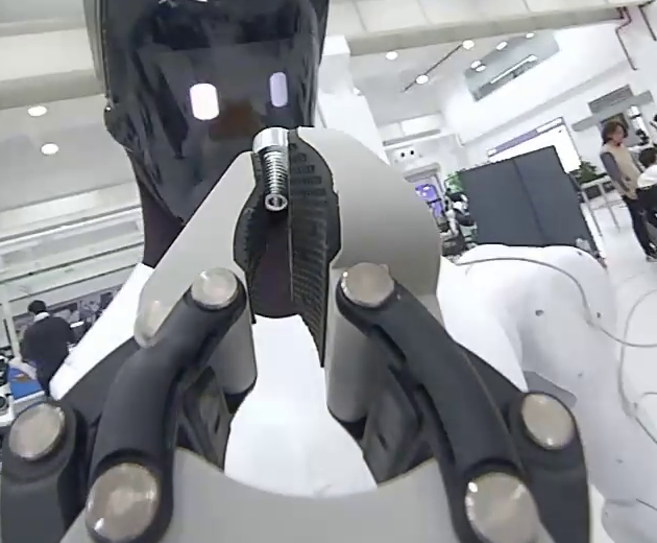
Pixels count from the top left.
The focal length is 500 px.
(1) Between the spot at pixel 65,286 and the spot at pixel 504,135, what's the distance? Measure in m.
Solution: Approximately 5.40m
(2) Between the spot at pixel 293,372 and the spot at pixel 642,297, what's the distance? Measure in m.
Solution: Approximately 3.82m
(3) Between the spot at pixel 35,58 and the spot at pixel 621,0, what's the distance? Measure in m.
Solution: Approximately 6.58m
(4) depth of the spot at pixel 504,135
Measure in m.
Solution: Approximately 6.05m
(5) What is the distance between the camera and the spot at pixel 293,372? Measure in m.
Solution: Approximately 0.28m
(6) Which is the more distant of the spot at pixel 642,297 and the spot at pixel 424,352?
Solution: The spot at pixel 642,297
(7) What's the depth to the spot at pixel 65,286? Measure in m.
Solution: Approximately 5.52m
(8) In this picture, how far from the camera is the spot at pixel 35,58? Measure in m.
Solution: Approximately 3.76m
